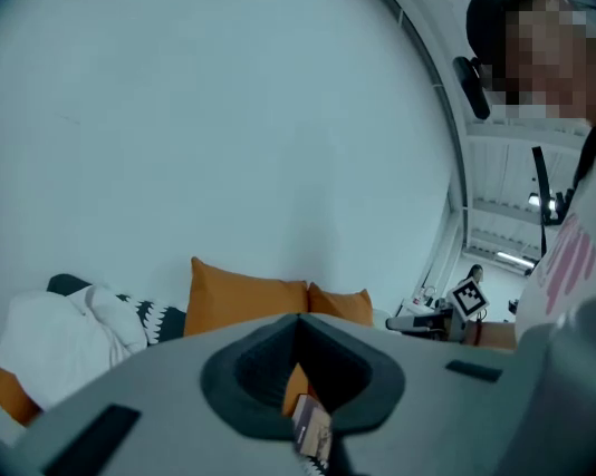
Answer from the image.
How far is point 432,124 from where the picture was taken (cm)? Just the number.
96.7
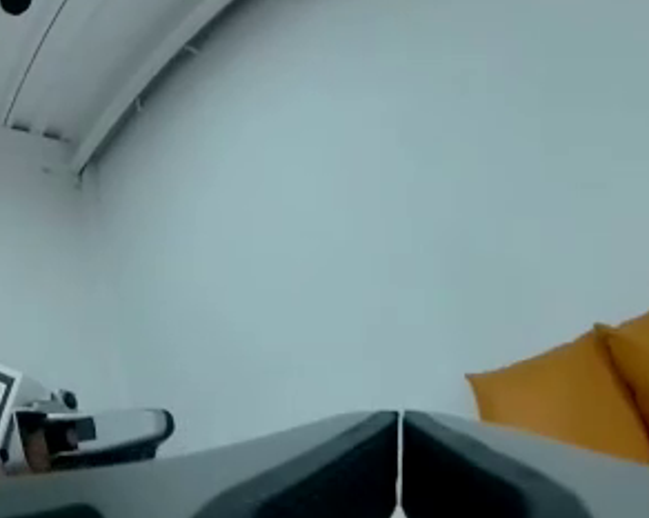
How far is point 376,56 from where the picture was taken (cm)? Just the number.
101.8
